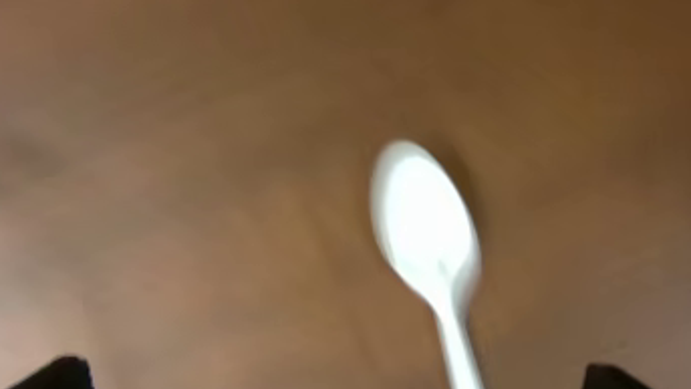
The camera sees pixel column 643, row 277 at a depth of 0.270m.
Looking through the camera, pixel column 567, row 315 is about 0.273m away.
Looking through the camera, pixel column 27, row 29 is about 0.286m away.
The depth at pixel column 353, row 331 is 0.279m.
Pixel column 27, row 367 has a depth from the camera of 0.290m.
Relative to the camera, pixel column 561, row 337 sits at a depth of 0.273m.
The distance from the camera to pixel column 35, row 35 comes out to 0.286m.
